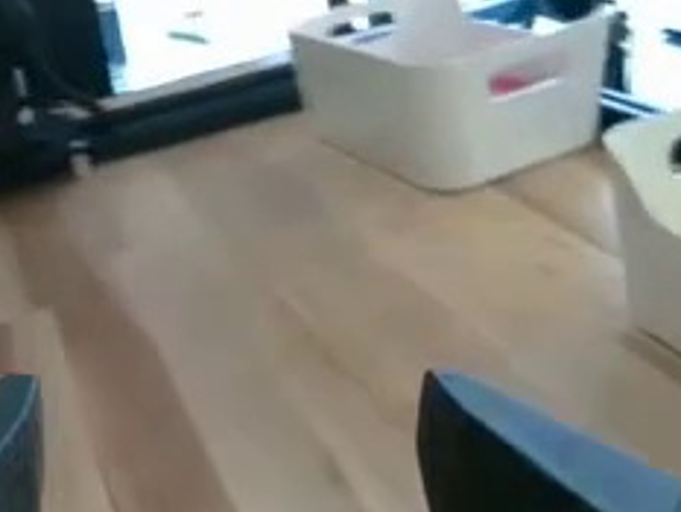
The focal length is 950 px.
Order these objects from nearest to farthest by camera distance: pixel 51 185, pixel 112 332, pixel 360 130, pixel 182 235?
pixel 112 332 < pixel 182 235 < pixel 360 130 < pixel 51 185

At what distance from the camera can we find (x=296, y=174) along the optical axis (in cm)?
65.3

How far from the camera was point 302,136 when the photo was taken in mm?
728

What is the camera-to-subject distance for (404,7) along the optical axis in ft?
2.428

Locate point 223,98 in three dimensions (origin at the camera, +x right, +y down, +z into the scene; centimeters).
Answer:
(-10.0, -13.3, 79.4)

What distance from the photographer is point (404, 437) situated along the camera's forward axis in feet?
1.269

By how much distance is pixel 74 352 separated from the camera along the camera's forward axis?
473 millimetres

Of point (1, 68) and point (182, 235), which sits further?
point (1, 68)

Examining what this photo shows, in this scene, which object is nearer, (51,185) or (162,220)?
(162,220)

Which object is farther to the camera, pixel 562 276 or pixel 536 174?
pixel 536 174

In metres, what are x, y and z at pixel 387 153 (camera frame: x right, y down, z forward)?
(0.027, -0.066, 0.625)

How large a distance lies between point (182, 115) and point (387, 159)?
0.212 meters

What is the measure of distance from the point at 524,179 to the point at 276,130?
0.718 ft

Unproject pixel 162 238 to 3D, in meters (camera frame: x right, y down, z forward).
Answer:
(-0.112, -0.011, 0.585)

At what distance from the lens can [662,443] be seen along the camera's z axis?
1.218 feet

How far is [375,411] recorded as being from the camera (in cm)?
40.4

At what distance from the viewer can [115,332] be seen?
488 mm

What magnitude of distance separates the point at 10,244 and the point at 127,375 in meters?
0.211

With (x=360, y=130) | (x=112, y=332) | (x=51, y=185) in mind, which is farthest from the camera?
(x=51, y=185)

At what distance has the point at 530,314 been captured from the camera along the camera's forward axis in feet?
1.514

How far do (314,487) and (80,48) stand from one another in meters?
0.807

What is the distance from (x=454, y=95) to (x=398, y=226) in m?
0.081

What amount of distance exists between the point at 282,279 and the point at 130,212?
0.534 ft
